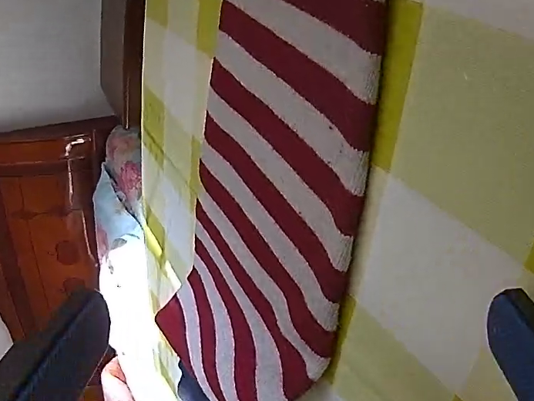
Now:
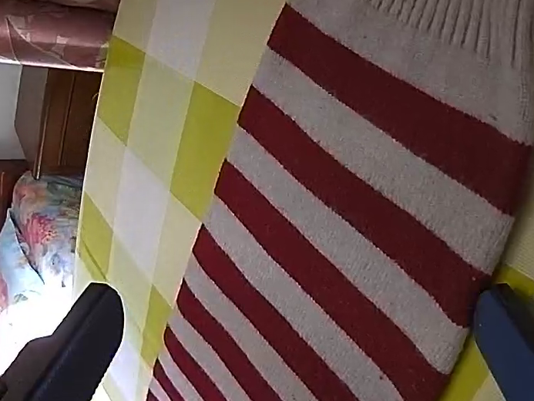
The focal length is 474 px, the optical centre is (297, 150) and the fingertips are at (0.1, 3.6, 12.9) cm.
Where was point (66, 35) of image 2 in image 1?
out of view
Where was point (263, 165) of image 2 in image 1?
out of view
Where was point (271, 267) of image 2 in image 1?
[257, 68]
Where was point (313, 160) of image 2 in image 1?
out of view
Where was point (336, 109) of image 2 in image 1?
out of view
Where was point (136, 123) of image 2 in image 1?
[170, 8]
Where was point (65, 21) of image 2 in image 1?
out of view
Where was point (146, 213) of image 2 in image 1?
[183, 77]
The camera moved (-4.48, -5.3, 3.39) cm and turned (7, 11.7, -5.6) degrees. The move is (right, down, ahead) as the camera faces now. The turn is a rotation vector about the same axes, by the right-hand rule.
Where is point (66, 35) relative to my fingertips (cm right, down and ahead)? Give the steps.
Match in image 1: out of view, so can't triangulate
Depth by eye ≈ 27.1 cm
Right of the camera ≈ -14.7 cm
Down from the camera ≈ -7.3 cm
From the fingertips = (right, down, depth) − fingertips = (-14.7, -7.3, 27.1) − (0.1, 3.6, 12.9) = (-14.8, -10.9, 14.2) cm
Would closing now pinch that exact spot? no
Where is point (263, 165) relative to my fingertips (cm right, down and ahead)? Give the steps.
Match in image 1: out of view, so can't triangulate
Depth by eye ≈ 15.6 cm
Right of the camera = (x − centre x) × depth / focal length = (263 − 297) × 15.6 / 474 = -1.1 cm
Down from the camera = (y − centre y) × depth / focal length = (165 − 150) × 15.6 / 474 = 0.5 cm
From the fingertips = (right, down, depth) − fingertips = (-1.1, 0.5, 15.6) − (0.1, 3.6, 12.9) = (-1.2, -3.1, 2.7) cm
Would closing now pinch that exact spot? no
